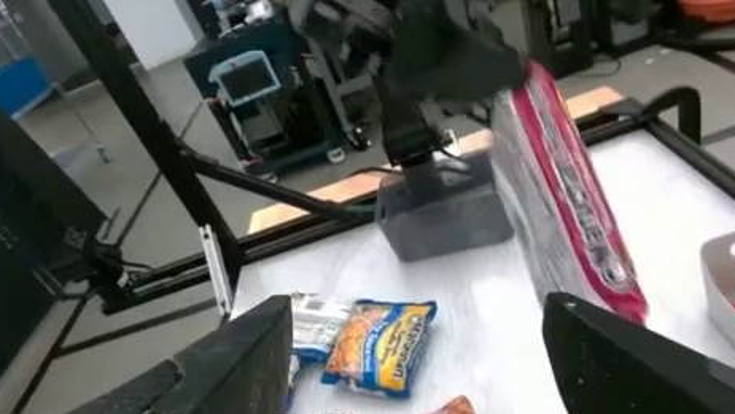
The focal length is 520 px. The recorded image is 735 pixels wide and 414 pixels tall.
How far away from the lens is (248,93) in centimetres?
269.9

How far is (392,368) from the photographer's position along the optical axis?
57.0cm

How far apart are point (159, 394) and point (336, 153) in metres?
2.916

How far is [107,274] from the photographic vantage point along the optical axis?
901 millimetres

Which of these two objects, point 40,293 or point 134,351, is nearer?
point 134,351

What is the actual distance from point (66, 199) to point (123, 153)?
4.285 feet

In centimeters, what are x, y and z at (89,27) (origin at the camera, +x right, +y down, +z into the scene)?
(-36.6, -23.6, 67.9)

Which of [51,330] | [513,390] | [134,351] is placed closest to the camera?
[513,390]

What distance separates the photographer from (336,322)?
66.3cm

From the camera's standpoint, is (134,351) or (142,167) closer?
(134,351)

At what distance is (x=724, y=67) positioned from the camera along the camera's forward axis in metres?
2.334

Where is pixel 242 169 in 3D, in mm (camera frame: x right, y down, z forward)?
(-756, -224, 3117)

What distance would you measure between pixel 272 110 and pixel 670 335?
2591 millimetres

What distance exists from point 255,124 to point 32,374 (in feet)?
5.420

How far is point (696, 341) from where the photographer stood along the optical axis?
50.4 cm

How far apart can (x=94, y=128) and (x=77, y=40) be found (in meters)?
4.810

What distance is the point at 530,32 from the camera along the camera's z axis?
9.991 ft

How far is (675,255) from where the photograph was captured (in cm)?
59.7

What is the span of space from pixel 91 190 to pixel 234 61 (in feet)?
6.956

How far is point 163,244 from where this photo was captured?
285.7 centimetres

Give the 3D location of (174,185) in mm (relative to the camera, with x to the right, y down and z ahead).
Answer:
(-305, -33, 809)

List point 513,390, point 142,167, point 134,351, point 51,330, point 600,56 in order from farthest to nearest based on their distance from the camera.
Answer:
point 142,167 > point 600,56 > point 51,330 > point 134,351 > point 513,390
